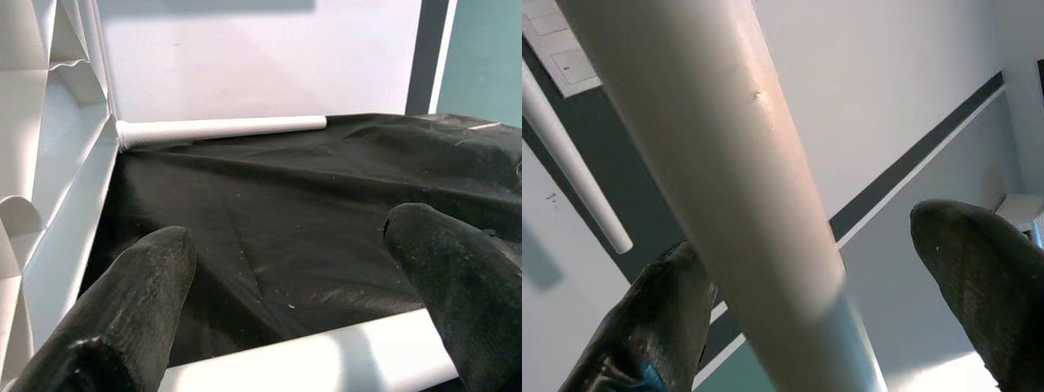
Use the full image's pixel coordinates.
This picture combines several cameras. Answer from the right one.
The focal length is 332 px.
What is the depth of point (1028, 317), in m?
0.06
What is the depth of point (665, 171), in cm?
6.5
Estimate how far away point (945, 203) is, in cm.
8.8
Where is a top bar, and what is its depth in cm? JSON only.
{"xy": [726, 163], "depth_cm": 6.2}
